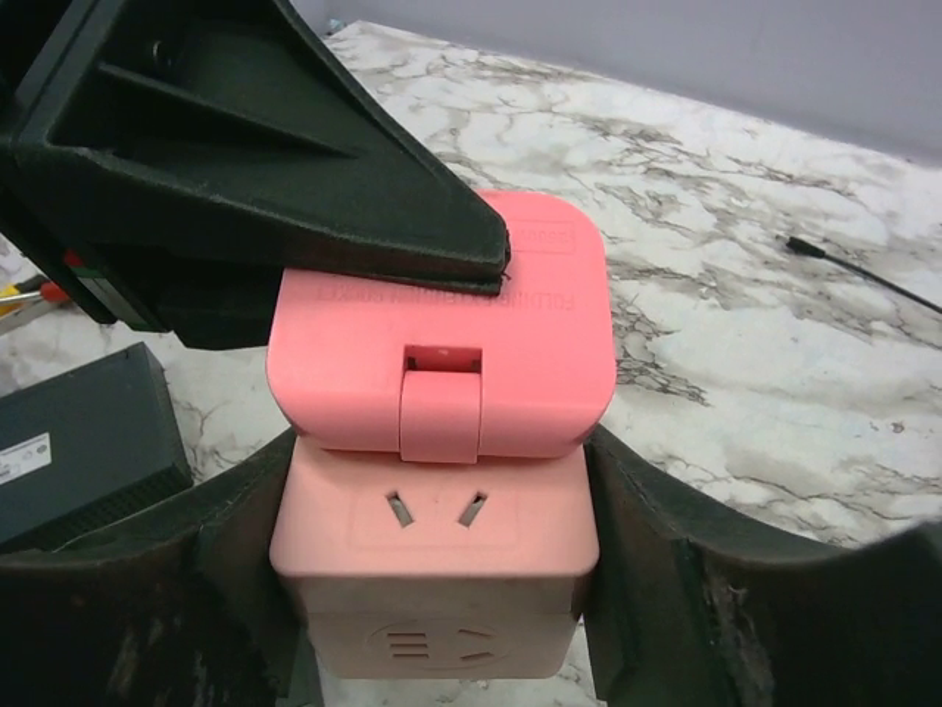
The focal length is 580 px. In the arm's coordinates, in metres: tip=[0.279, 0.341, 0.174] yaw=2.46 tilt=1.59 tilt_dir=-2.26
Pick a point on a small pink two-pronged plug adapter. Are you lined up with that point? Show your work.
Small pink two-pronged plug adapter: pixel (436, 545)
Spot straight below the gripper: (452, 433)
Gap right in the picture ~ 0.000 m
Gap up in the picture ~ -0.043 m
Picture right, in the arm's axes = (cos(yaw), sin(yaw)) = (cos(2.46), sin(2.46)) = (-0.777, 0.630)
Picture up, in the arm's axes = (-sin(yaw), cos(yaw)) = (-0.630, -0.777)
Move = gap right * picture right + gap up * picture up = 0.000 * (-0.777, 0.630) + (-0.043) * (-0.630, -0.777) = (0.027, 0.033) m
Target = tip + move = (0.279, 0.341) + (0.027, 0.033) = (0.306, 0.374) m
Length of the move = sqrt(0.027**2 + 0.033**2) = 0.043 m
Lined up (within 0.02 m)? 0.043 >= 0.02, so no
